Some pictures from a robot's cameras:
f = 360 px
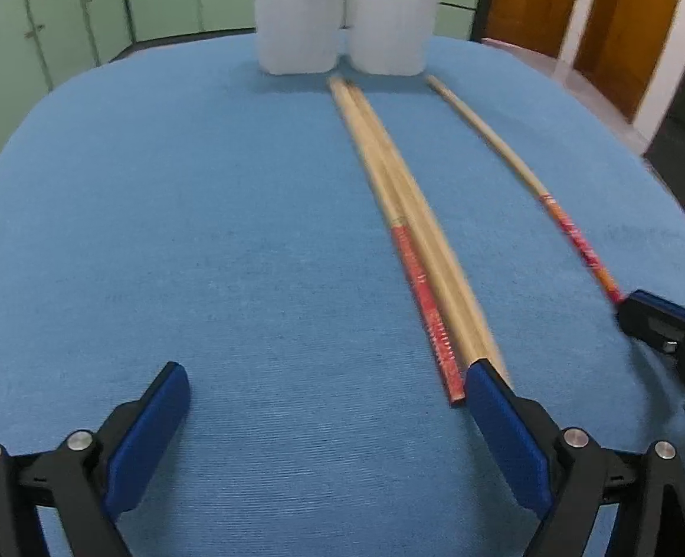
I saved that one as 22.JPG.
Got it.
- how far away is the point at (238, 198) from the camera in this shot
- 169 mm
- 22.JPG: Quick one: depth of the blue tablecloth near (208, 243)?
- 151 mm
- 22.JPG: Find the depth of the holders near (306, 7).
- 206 mm
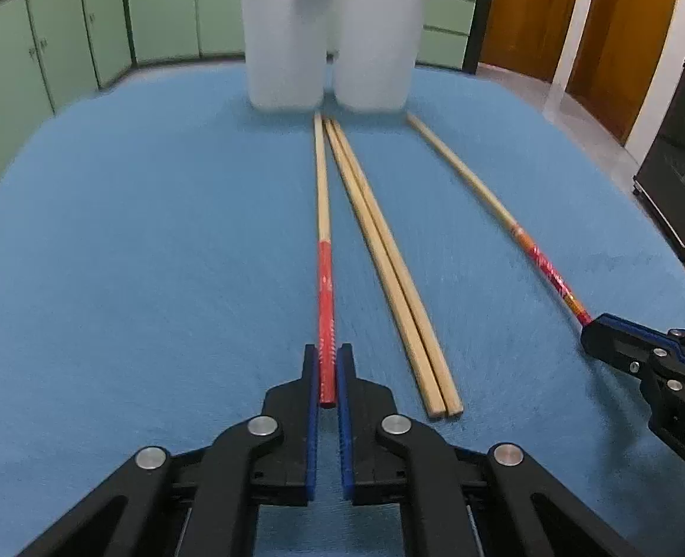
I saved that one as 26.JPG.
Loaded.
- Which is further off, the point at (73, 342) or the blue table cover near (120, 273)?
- the blue table cover near (120, 273)
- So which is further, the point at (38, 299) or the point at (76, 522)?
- the point at (38, 299)
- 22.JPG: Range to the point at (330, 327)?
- 133 mm
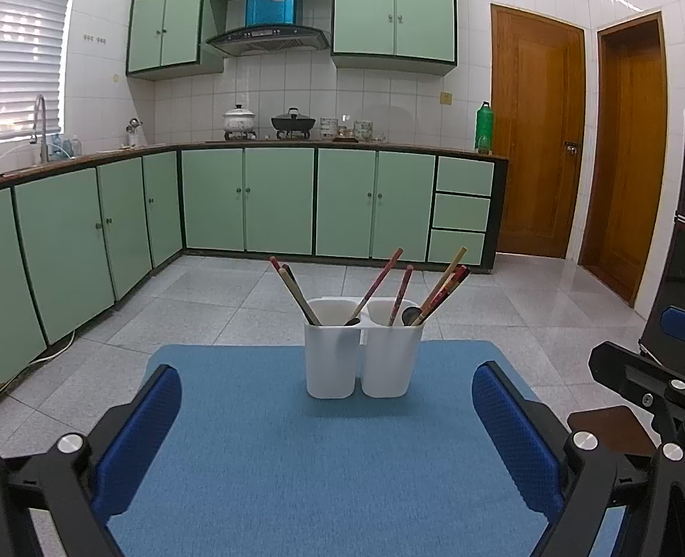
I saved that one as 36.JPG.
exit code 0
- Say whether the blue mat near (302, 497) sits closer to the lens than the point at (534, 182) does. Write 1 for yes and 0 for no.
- 1
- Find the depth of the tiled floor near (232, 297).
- 1850 mm
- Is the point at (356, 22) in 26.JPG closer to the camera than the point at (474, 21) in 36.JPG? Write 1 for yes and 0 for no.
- 1
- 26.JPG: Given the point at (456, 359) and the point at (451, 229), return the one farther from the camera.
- the point at (451, 229)
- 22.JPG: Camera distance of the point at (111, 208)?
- 160 mm
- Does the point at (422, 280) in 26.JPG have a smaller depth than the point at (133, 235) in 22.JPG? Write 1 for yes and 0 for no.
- 0
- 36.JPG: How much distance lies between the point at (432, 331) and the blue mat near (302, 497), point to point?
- 1397 mm
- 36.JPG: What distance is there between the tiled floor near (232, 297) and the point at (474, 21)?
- 2577 mm
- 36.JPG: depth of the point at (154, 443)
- 87 mm
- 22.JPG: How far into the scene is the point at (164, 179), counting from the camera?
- 174 mm
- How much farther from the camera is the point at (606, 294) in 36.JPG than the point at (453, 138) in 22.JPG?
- 1858 mm
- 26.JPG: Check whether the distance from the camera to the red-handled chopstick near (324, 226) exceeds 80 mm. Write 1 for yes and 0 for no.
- 1
